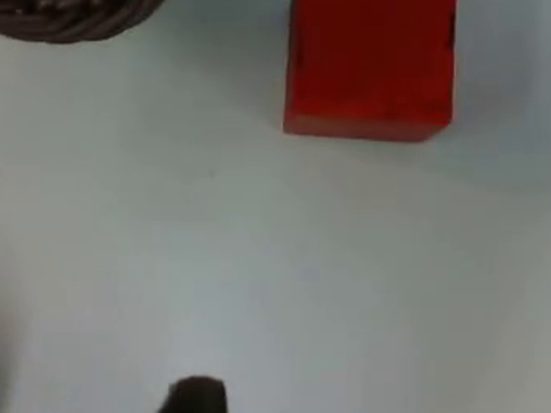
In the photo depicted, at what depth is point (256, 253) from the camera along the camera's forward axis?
33.6 centimetres

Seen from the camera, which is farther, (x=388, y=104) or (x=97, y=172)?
(x=97, y=172)

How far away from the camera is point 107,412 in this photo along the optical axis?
1.079 ft

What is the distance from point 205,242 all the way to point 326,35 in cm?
8.6

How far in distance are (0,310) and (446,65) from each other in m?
0.169

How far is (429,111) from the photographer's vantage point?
0.964ft

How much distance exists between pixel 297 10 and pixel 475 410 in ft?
0.488

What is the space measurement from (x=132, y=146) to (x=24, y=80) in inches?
1.75

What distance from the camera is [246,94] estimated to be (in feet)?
1.119

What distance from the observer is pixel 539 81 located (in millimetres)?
346

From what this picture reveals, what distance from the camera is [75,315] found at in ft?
1.087

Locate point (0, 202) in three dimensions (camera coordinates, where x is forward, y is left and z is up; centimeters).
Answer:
(33.4, 9.5, 0.1)

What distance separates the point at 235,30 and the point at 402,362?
0.130 m

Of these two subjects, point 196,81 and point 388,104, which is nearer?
point 388,104

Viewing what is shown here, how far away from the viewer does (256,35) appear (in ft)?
1.126

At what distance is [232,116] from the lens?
340 mm

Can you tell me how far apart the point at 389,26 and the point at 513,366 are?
0.126 metres

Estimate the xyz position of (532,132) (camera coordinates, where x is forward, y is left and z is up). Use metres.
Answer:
(0.344, -0.091, 0.026)

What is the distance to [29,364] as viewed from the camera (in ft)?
1.081

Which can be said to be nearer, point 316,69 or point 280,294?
point 316,69

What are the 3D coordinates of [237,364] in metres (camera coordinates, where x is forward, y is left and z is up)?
(0.332, 0.013, -0.054)
